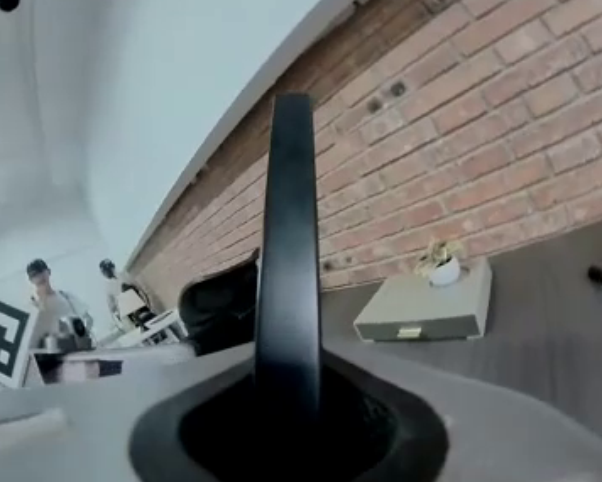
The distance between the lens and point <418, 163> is 55.5 cm.
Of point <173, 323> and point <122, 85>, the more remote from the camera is point <173, 323>.
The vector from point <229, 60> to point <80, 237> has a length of 406.8 cm.
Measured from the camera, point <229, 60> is 59.7 cm away.
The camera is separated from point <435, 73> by 44.7 cm.
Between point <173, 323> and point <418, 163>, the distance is 203.8 cm.
